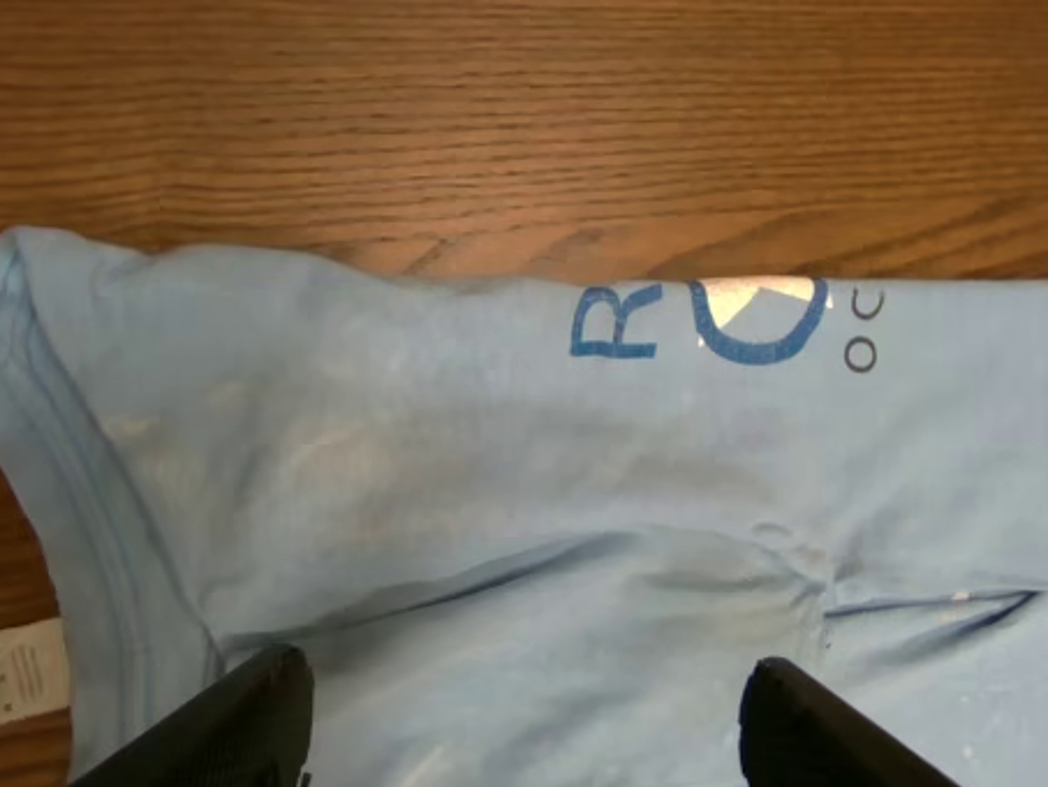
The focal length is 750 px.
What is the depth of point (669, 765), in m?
0.269
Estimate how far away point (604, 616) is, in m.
0.260
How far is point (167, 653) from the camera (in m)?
0.220
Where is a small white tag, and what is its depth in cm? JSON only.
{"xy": [17, 672], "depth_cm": 21.6}
